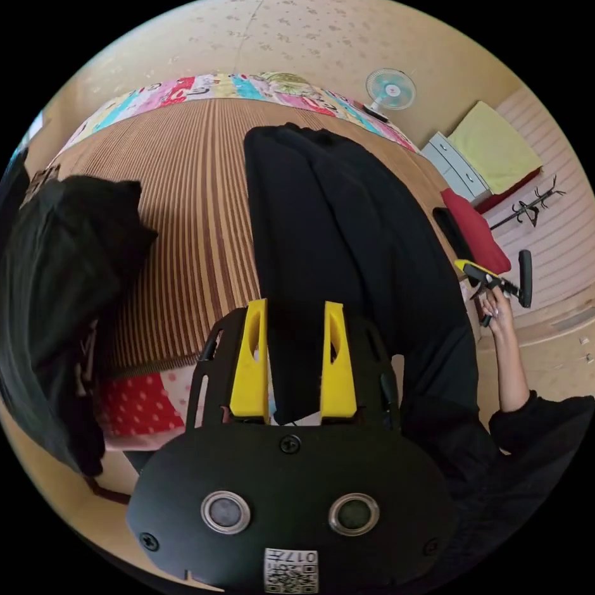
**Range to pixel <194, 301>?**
24.2 cm

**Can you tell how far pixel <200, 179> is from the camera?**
30.9 cm

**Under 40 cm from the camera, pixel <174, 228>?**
Yes

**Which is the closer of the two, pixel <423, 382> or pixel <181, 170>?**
Pixel <181, 170>

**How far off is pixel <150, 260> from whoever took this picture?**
23.2 cm

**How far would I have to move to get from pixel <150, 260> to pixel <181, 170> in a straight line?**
24.4 cm

